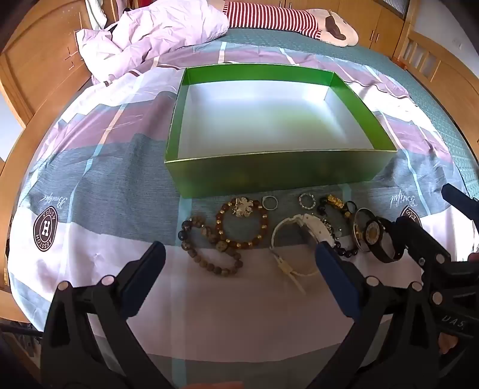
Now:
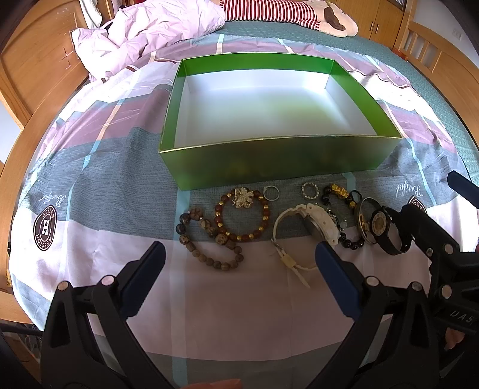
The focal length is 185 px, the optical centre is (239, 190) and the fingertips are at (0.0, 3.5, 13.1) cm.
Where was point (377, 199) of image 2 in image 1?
[371, 210]
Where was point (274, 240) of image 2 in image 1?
[272, 247]
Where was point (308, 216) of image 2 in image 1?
[305, 225]
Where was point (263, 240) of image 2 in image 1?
[261, 247]
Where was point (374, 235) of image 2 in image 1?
[368, 243]
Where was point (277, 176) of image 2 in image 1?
[276, 187]
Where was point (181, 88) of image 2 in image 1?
[185, 97]
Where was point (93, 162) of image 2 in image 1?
[95, 165]
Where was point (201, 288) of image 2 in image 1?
[201, 293]
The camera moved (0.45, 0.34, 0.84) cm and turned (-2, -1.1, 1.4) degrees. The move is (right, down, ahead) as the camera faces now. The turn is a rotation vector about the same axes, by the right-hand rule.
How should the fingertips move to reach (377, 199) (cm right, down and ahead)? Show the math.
Same point in image 1: (371, 210)
Lens distortion: too large to triangulate
Depth ≈ 19.5 cm
Right of the camera ≈ 18.3 cm
Down from the camera ≈ 1.2 cm
From the fingertips = (right, down, depth) - fingertips = (18.3, 1.2, 19.5) - (0.0, 3.5, 13.1) = (18.3, -2.3, 6.4) cm
Would closing now pinch that exact spot? no
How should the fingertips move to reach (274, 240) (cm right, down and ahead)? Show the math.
Same point in image 1: (272, 247)
Lens distortion: small
Corrected for the turn = (272, 247) rotated by (2, 1.1, -1.4) degrees = (277, 239)
Disparity in x = 277 - 274 = 3 px, too small to triangulate
Depth ≈ 17.2 cm
Right of the camera ≈ 3.4 cm
Down from the camera ≈ 4.8 cm
From the fingertips = (right, down, depth) - fingertips = (3.4, 4.8, 17.2) - (0.0, 3.5, 13.1) = (3.4, 1.3, 4.1) cm
Would closing now pinch that exact spot? no
